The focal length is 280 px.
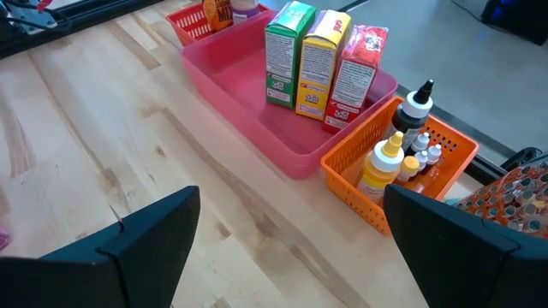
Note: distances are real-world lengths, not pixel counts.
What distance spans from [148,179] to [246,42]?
275mm

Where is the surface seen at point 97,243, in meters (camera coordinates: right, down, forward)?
(-0.040, 0.020, 0.062)

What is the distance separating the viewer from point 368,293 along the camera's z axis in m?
0.274

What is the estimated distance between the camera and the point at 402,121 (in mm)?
309

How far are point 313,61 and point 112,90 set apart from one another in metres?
0.326

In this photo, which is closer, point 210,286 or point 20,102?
point 210,286

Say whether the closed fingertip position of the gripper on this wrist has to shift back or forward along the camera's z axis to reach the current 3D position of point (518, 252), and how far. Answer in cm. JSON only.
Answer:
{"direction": "back", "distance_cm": 5.1}

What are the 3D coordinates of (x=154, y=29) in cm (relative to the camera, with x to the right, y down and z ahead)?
(-23.3, -24.5, 54.6)

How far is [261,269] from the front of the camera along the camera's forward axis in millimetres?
286

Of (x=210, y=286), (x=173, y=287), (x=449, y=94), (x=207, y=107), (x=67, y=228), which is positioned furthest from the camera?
(x=449, y=94)

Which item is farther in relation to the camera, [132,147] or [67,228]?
[132,147]

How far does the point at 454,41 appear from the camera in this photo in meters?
2.035

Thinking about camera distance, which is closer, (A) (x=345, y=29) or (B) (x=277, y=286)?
(B) (x=277, y=286)

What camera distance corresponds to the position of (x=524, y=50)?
1.968 meters

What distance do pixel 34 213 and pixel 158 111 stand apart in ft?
0.640

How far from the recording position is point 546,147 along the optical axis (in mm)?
1472

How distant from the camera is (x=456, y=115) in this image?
160.4cm

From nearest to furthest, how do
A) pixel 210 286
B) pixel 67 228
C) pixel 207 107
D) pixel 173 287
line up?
pixel 173 287 → pixel 210 286 → pixel 67 228 → pixel 207 107

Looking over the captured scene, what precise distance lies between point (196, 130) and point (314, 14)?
220mm

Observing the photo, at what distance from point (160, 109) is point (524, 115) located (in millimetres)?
2027

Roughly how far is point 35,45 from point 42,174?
312 millimetres

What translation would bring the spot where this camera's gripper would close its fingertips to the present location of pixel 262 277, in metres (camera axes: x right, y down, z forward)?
(-0.021, 0.108, 0.173)

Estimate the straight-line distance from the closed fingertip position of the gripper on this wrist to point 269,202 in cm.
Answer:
22.6

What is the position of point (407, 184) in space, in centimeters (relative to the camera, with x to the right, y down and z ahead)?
(16.4, 3.8, 33.7)

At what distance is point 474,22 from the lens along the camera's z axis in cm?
218.4

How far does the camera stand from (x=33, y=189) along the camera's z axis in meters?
0.338

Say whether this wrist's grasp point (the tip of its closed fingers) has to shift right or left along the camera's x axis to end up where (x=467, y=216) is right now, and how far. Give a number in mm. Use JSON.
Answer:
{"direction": "right", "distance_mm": 44}
